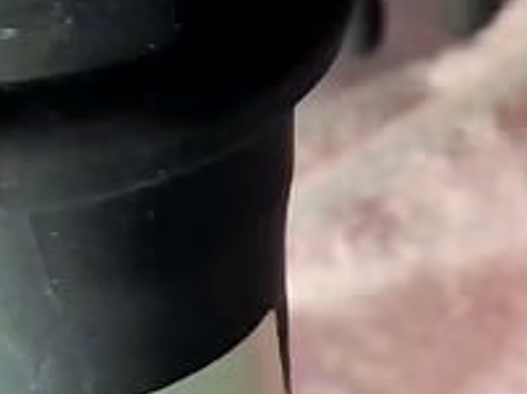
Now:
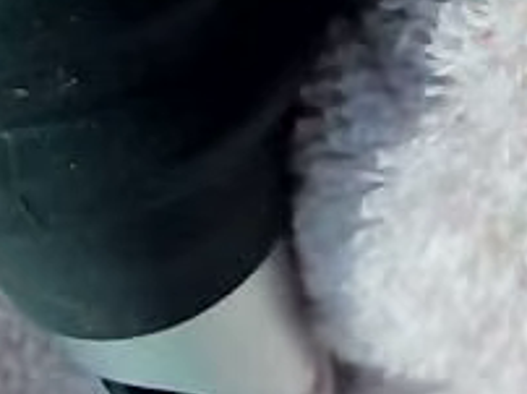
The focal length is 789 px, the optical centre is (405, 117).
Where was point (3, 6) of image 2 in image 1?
on the gripper
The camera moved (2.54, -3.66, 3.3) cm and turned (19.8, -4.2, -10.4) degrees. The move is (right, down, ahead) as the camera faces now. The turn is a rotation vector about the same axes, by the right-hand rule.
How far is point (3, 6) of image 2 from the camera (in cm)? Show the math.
In image 1: it moves with the camera, so can't triangulate
Depth ≈ 4.8 cm
